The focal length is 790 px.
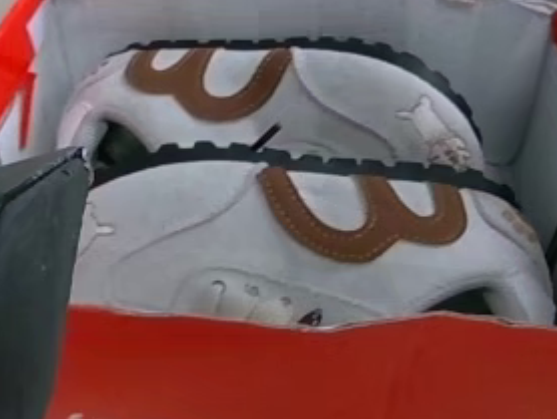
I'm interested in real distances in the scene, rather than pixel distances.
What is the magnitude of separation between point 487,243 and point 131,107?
126mm

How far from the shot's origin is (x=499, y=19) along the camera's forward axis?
27.2 centimetres

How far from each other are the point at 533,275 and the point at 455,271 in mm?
27

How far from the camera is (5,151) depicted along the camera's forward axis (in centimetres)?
25.1

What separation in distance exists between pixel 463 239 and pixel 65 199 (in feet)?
0.49

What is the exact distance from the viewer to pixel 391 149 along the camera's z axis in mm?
257

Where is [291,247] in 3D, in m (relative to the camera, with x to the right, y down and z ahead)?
(0.004, 0.010, 0.221)

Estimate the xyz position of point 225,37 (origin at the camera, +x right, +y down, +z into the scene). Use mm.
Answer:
(-19, -64, 287)

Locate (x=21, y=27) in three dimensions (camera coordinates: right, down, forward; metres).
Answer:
(-0.087, -0.062, 0.262)

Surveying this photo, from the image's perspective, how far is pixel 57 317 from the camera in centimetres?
9.1

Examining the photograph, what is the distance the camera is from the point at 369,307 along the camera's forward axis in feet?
0.70

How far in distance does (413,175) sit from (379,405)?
2.81 inches

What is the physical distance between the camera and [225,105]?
264 millimetres

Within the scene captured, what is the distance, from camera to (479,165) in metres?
0.26

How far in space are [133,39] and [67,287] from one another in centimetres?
21.1

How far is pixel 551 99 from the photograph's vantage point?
0.27 metres

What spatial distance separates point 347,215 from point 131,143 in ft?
0.28

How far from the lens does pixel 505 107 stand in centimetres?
29.1
